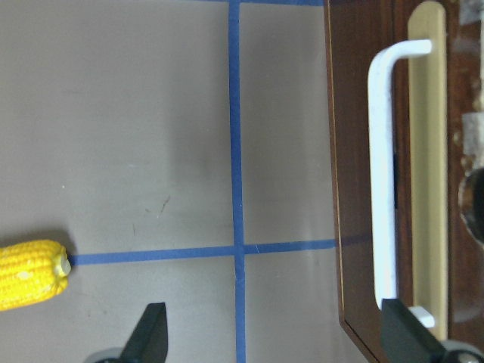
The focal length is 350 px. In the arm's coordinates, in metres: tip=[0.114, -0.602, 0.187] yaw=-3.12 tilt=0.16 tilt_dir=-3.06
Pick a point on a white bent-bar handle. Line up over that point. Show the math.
White bent-bar handle: at (380, 113)
Going straight down, the gripper lands at: (227, 221)
Offset right in the picture ≈ 0.071 m
Offset up in the picture ≈ 0.090 m
Picture right, in the arm's axes = (cos(yaw), sin(yaw)) = (cos(-3.12), sin(-3.12)) = (-1.000, -0.022)
Picture up, in the arm's axes = (-sin(yaw), cos(yaw)) = (0.022, -1.000)
Move = offset right × picture right + offset up × picture up = 0.071 × (-1.000, -0.022) + 0.090 × (0.022, -1.000) = (-0.069, -0.092) m
New position = tip + move = (0.114, -0.602) + (-0.069, -0.092) = (0.045, -0.694) m
Distance to move = √((-0.069)² + (-0.092)²) = 0.115 m
Lined up already (within 0.02 m)? 0.115 ≥ 0.02, so no
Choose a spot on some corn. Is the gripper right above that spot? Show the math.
Corn: at (34, 266)
Going straight down, the gripper lands at: (227, 221)
Offset right in the picture ≈ -0.162 m
Offset up in the picture ≈ -0.019 m
Picture right, in the arm's axes = (cos(yaw), sin(yaw)) = (cos(-3.12), sin(-3.12)) = (-1.000, -0.022)
Picture up, in the arm's axes = (-sin(yaw), cos(yaw)) = (0.022, -1.000)
Move = offset right × picture right + offset up × picture up = -0.162 × (-1.000, -0.022) + (-0.019) × (0.022, -1.000) = (0.162, 0.023) m
New position = tip + move = (0.114, -0.602) + (0.162, 0.023) = (0.276, -0.579) m
Distance to move = √(0.162² + 0.023²) = 0.164 m
Lined up (within 0.02 m)? 0.164 ≥ 0.02, so no
